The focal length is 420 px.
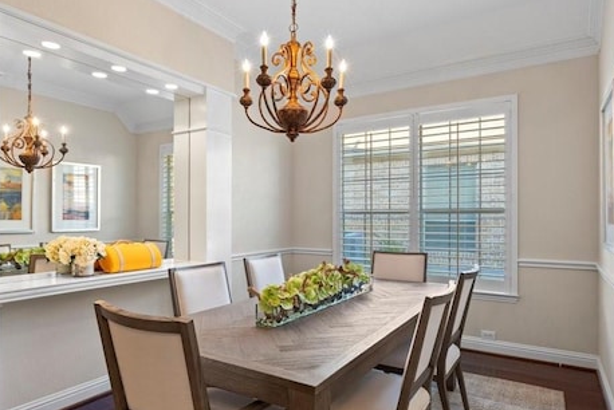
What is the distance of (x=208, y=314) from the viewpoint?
7.55ft

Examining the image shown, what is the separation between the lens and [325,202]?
506 cm

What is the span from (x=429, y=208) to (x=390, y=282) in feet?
4.32

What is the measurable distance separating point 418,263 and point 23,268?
354 cm

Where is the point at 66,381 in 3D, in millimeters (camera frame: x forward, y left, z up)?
(2803, 1663, -1218)

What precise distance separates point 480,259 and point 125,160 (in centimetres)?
493

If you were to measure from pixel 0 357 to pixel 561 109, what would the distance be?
4.64 m

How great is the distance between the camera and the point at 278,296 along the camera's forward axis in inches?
83.0

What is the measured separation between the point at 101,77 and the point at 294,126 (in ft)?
5.98

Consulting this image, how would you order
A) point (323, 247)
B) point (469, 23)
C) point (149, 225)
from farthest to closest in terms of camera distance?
1. point (149, 225)
2. point (323, 247)
3. point (469, 23)

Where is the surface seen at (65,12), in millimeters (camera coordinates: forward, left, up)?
(2642, 1538, 1219)

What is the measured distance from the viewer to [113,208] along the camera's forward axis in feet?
19.3

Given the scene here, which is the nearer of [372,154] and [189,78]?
[189,78]

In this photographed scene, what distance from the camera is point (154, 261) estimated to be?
334 cm

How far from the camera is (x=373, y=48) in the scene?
4574 mm

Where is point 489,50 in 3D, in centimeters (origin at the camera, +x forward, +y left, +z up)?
(406, -170, 144)

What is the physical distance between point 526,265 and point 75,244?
377 cm

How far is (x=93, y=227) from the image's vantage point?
554 centimetres

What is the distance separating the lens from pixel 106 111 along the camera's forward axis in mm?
5872

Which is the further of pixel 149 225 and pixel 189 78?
pixel 149 225

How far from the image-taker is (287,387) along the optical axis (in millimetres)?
1438

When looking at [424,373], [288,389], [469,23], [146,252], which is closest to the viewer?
[288,389]

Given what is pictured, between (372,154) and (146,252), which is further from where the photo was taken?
(372,154)
